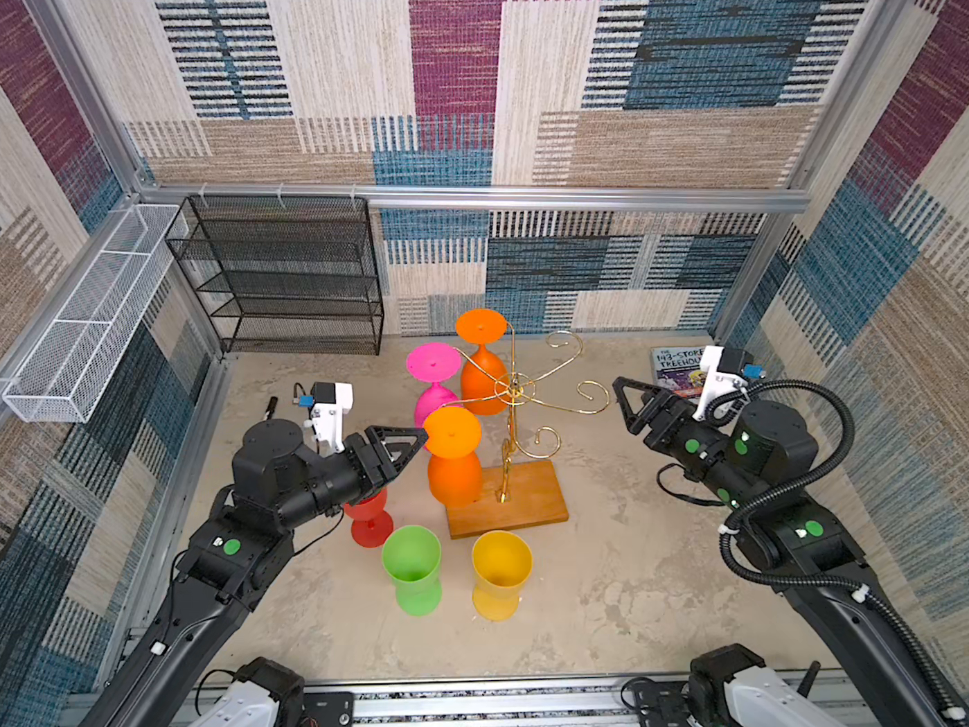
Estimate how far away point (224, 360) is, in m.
1.229
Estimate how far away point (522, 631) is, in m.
0.830
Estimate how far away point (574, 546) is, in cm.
91.7
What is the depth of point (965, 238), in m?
0.669
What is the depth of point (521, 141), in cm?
91.6
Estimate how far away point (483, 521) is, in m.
0.939
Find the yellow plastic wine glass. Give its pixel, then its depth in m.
(502, 560), 0.792 m
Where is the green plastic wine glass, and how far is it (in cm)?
(412, 554), 79.3 cm
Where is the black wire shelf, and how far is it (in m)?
(275, 275), 1.125 m
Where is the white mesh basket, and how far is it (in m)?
(66, 371), 0.720 m
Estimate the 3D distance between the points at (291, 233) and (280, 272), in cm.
10.7
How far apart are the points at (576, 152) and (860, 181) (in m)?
0.450
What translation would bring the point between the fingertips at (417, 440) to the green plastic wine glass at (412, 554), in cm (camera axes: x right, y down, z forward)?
-1.5, 18.5, 12.4
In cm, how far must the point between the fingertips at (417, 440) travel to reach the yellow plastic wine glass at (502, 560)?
25.9
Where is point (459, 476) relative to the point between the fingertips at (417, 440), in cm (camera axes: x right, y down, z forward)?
5.5, 5.8, 7.1
